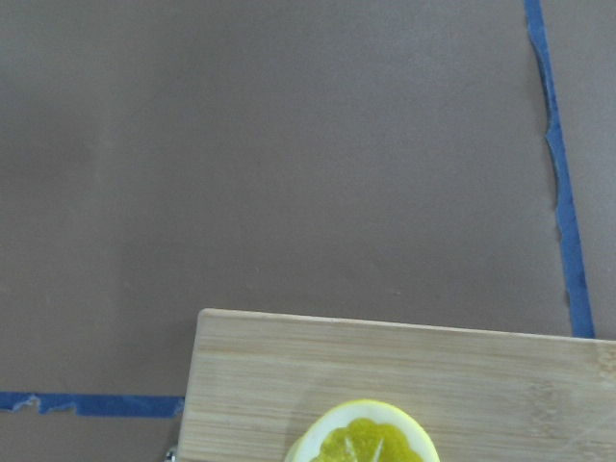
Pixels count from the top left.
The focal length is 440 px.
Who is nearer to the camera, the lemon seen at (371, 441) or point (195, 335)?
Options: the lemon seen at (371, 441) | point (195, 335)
the lemon seen at (371, 441)
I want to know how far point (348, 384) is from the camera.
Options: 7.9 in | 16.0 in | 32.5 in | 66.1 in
7.9 in
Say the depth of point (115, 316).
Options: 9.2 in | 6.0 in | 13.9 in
9.2 in
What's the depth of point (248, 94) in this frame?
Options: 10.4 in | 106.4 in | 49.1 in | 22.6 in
10.4 in
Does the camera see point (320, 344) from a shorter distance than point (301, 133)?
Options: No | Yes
Yes
